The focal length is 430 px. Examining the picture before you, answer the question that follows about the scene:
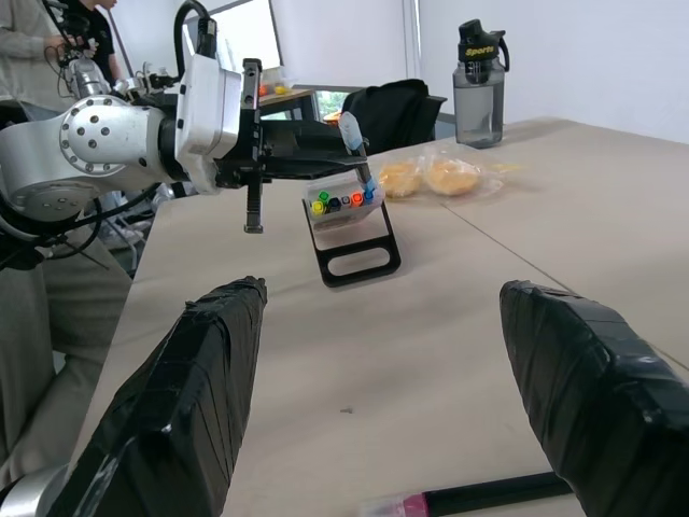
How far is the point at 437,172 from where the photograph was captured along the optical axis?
1.730 ft

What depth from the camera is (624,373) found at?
0.060m

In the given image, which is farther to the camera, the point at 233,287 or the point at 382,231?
the point at 382,231

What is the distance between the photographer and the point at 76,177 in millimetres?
274

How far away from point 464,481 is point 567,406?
0.532 feet

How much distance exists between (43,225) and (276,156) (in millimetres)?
181

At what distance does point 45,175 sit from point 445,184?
15.94 inches

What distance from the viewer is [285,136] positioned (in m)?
0.280

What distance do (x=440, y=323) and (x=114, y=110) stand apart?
0.864 ft

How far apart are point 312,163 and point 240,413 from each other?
22.5 centimetres

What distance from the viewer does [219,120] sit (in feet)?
0.782

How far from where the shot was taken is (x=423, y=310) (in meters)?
0.331

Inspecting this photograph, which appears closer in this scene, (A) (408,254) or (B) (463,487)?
(B) (463,487)

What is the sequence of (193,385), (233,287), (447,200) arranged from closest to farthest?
(193,385)
(233,287)
(447,200)

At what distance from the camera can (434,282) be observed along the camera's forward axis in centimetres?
36.4

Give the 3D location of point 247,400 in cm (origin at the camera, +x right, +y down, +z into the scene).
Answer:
(-1.9, 2.9, 8.8)

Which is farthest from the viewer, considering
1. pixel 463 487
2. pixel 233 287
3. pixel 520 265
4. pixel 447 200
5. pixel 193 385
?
pixel 447 200

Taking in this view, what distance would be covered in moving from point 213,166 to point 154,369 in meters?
0.225

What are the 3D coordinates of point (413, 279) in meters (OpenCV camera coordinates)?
(0.064, 0.019, 0.374)

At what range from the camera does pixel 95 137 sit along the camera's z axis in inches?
10.54

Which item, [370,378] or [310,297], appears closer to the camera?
[370,378]

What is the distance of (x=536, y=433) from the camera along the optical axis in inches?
3.26

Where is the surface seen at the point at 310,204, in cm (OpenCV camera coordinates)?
(-2.7, -4.8, 38.5)
